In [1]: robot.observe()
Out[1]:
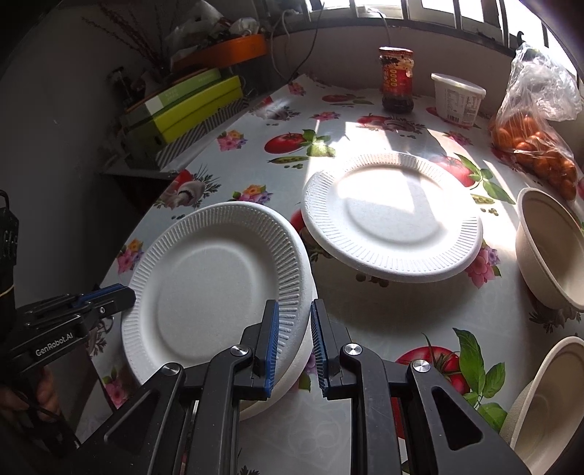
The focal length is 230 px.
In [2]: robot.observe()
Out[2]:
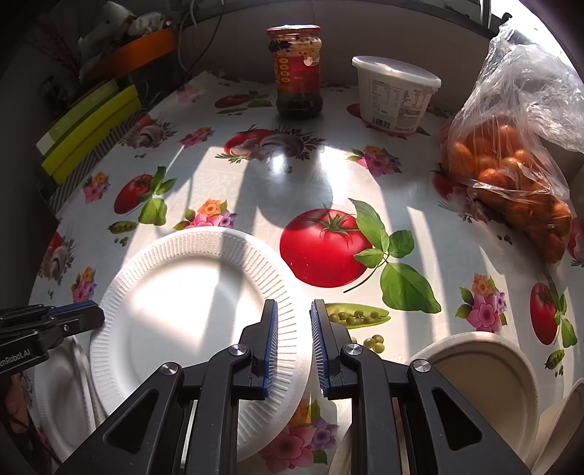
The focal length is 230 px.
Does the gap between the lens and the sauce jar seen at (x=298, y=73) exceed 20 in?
Nope.
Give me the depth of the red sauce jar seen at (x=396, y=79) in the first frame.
About 11.3 in.
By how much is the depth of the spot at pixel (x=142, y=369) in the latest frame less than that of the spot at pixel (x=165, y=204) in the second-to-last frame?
6.7 in.
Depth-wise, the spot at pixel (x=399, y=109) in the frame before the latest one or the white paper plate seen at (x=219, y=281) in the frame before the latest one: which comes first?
The white paper plate seen at (x=219, y=281) in the frame before the latest one.
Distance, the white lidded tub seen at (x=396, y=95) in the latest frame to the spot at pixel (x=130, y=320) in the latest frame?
About 13.6 in.
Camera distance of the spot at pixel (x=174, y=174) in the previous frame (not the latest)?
About 15.1 in.
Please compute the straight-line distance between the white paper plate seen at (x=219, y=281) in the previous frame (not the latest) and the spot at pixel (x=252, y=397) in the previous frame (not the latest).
About 4.3 in.
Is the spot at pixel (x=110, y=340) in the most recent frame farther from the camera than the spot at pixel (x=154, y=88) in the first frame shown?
Nope.
